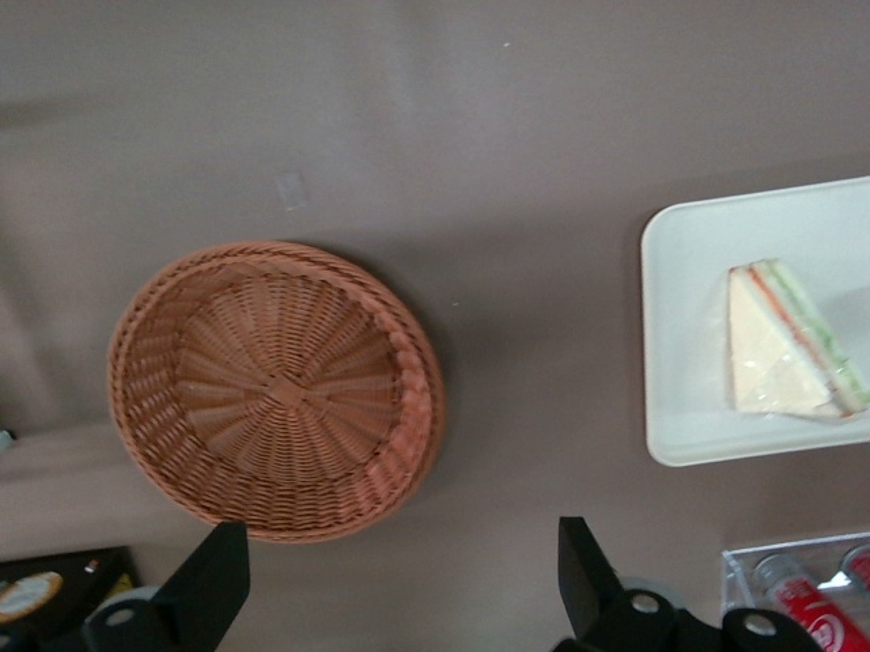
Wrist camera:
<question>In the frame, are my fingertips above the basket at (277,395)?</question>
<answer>Nope</answer>
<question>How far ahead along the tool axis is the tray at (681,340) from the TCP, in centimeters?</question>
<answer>Approximately 34 cm</answer>
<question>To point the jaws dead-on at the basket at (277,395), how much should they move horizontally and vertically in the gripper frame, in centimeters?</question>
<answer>14 cm to the left, 7 cm down</answer>
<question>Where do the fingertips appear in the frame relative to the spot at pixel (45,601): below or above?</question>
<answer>Above</answer>
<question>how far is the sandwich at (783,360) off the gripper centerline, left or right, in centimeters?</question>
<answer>31 cm to the right</answer>
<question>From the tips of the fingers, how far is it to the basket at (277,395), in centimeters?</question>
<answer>Approximately 37 cm</answer>
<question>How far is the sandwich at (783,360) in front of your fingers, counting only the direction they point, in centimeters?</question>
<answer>Approximately 29 cm</answer>
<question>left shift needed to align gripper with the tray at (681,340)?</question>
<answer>Nope</answer>
